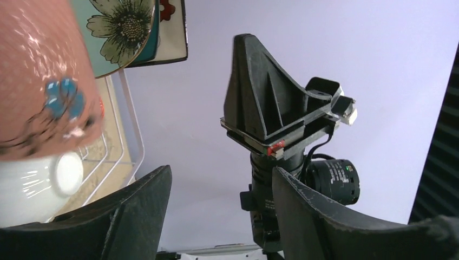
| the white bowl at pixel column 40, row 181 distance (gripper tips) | 0.215 metres |
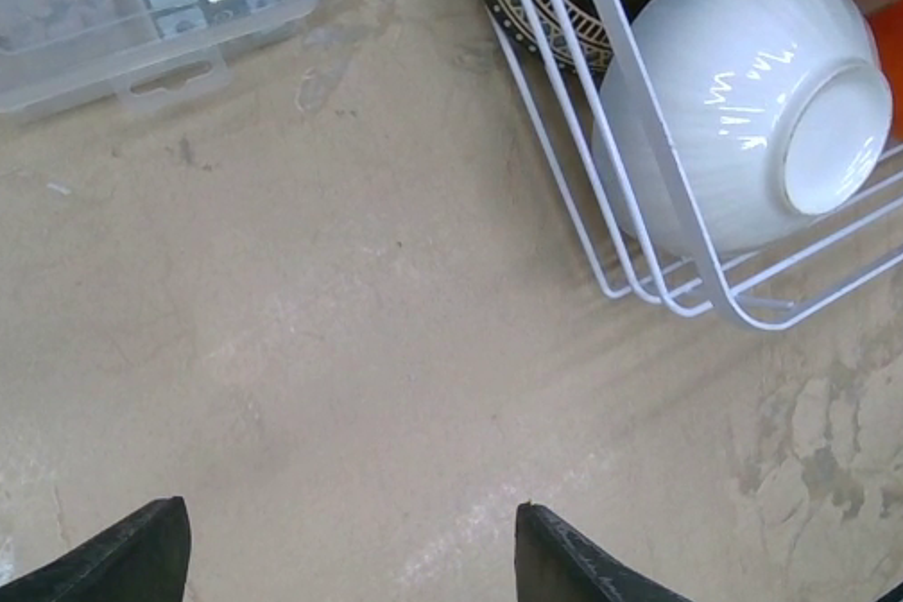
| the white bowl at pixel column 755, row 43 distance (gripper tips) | 0.241 metres |
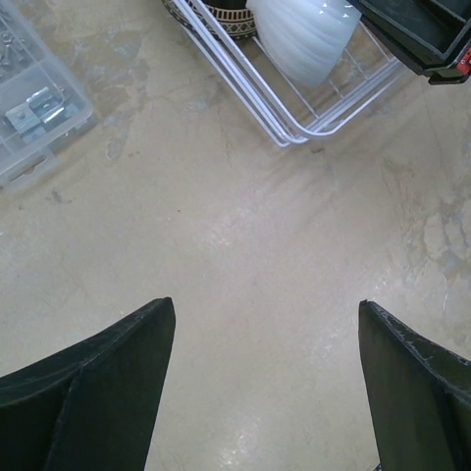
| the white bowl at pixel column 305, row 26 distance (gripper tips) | 0.190 metres |
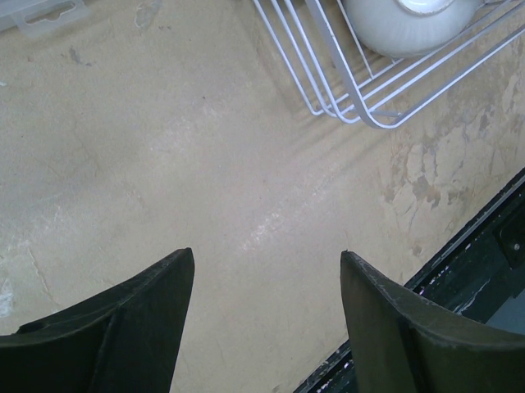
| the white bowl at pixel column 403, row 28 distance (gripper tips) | 0.235 metres |
